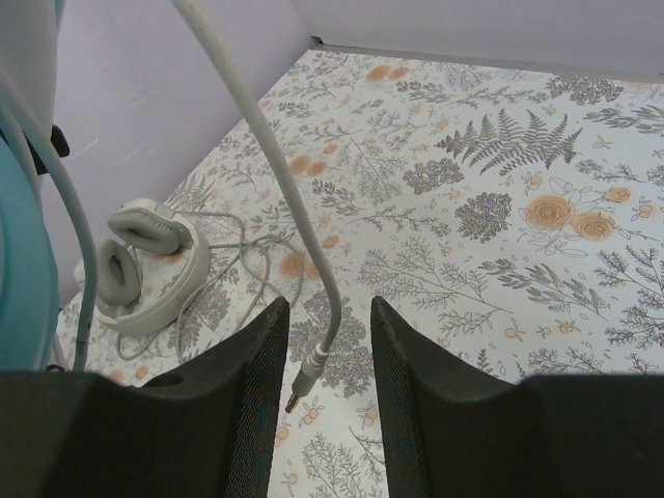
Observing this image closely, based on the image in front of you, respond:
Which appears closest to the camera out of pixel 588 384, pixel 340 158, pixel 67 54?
pixel 588 384

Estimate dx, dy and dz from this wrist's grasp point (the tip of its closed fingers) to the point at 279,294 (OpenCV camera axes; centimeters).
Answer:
(-6.1, 2.9, 33.2)

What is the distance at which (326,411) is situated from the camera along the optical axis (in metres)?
0.386

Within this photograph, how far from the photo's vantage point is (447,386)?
7.0 centimetres

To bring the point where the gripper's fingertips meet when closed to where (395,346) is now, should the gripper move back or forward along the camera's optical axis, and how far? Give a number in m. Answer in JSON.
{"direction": "back", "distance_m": 0.054}

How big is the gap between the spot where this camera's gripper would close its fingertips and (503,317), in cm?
25.8

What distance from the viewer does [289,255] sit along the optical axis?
1.715 feet

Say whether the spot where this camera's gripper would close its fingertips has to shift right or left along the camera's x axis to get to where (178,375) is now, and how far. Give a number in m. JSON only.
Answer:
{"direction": "left", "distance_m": 0.028}

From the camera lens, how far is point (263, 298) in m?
0.504

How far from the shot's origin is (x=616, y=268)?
33.3cm

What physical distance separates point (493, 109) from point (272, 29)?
517 mm

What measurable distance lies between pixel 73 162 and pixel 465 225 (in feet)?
2.120

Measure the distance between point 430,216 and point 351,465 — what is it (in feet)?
0.863

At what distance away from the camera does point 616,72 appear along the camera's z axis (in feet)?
1.454

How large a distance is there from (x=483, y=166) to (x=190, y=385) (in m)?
0.446

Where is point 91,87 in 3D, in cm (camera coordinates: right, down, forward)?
(-39.3, -27.1, 65.9)

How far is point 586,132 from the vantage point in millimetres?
416

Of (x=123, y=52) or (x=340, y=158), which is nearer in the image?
(x=340, y=158)

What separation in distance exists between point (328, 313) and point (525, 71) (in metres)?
0.387

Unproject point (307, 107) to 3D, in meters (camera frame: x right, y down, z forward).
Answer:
(-0.043, -0.251, 0.700)

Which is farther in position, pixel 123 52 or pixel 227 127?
pixel 227 127

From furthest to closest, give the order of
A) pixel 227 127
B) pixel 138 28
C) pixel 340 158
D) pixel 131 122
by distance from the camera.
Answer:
pixel 227 127
pixel 131 122
pixel 138 28
pixel 340 158

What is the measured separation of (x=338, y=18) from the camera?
0.739 metres

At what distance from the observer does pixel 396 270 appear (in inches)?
17.11

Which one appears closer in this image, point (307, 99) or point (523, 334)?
point (523, 334)

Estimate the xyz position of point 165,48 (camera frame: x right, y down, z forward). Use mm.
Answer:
(-290, -356, 701)

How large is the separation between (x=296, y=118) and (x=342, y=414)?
502 millimetres
